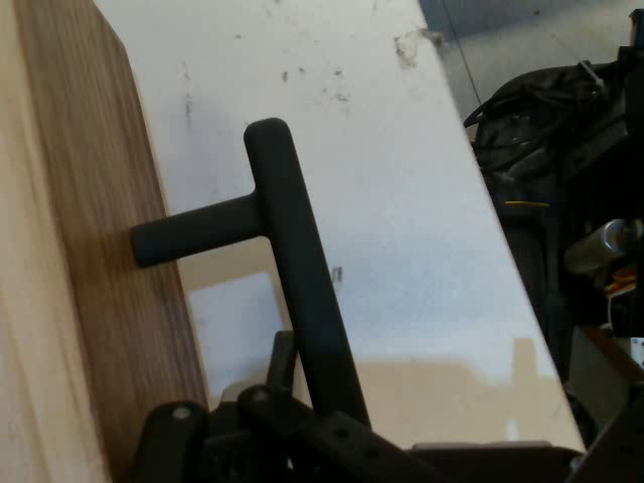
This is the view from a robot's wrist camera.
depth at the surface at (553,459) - 4 in
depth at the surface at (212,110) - 10 in
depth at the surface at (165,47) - 11 in
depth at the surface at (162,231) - 7 in
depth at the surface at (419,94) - 10 in
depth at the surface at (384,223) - 10 in
